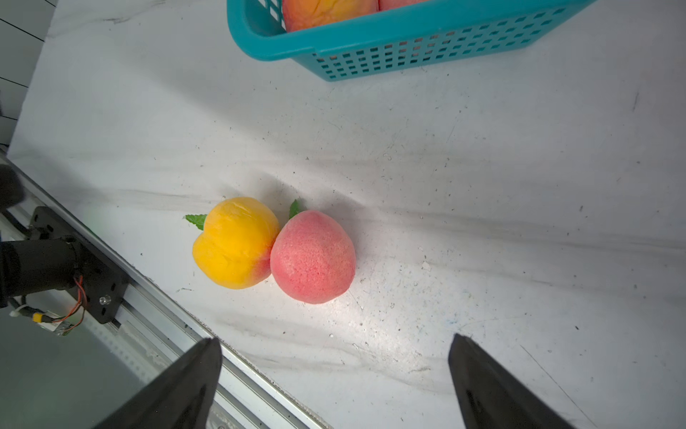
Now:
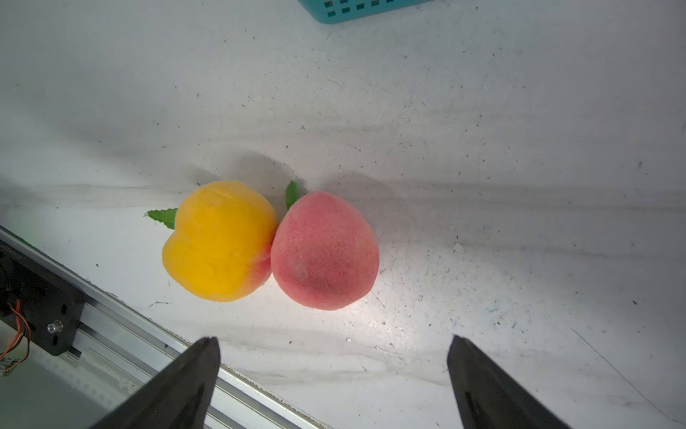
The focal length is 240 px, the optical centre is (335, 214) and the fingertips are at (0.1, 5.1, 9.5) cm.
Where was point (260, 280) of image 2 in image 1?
[262, 275]
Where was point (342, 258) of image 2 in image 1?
[320, 262]
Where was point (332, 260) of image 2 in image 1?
[313, 262]
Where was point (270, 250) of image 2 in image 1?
[270, 252]
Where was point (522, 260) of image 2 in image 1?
[479, 281]
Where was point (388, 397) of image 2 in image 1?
[361, 390]
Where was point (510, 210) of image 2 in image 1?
[470, 237]
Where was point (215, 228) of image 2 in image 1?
[231, 231]
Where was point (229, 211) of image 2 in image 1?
[243, 219]
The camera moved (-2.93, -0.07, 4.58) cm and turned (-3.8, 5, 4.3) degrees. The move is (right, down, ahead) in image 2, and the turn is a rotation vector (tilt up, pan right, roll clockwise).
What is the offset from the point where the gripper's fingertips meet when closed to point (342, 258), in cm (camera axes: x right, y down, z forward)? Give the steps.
Match in image 1: (320, 262)
Lens distortion: small
Corrected for the turn = (320, 262) rotated by (3.8, -5, -4.3) degrees = (302, 248)
Shift in x = 302 - 342 = -40 px
Pixels from centre = 302 - 335 = -33 px
Depth = (focal length * move right - pixels from centre * move ahead) / shift = (240 * (-2.93) - (-33) * 4.58) / (-40) = (-703.2 - (-151.14)) / (-40) = -552.06 / (-40) = 13.8 cm
Right of the camera ~ 0.4 cm
Down from the camera ~ 2.3 cm
Offset = (right, down, depth) - fingertips = (0.4, 2.3, 13.8) - (0.1, 5.1, 9.5) = (0.3, -2.8, 4.3) cm
If I closed now, would that point be between the fingertips? no
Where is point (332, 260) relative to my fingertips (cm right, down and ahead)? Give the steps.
Match in image 1: (313, 262)
Lens distortion: small
Corrected for the turn = (313, 262) rotated by (3.8, -5, -4.3) degrees = (295, 248)
Shift in x = 295 - 332 = -37 px
Pixels from centre = 295 - 335 = -40 px
Depth = (focal length * move right - pixels from centre * move ahead) / shift = (240 * (-2.93) - (-40) * 4.58) / (-37) = (-703.2 - (-183.2)) / (-37) = -520 / (-37) = 14.1 cm
Right of the camera ~ -0.2 cm
Down from the camera ~ 2.5 cm
Offset = (right, down, depth) - fingertips = (-0.2, 2.5, 14.1) - (0.1, 5.1, 9.5) = (-0.3, -2.6, 4.6) cm
If I closed now, would that point be between the fingertips? no
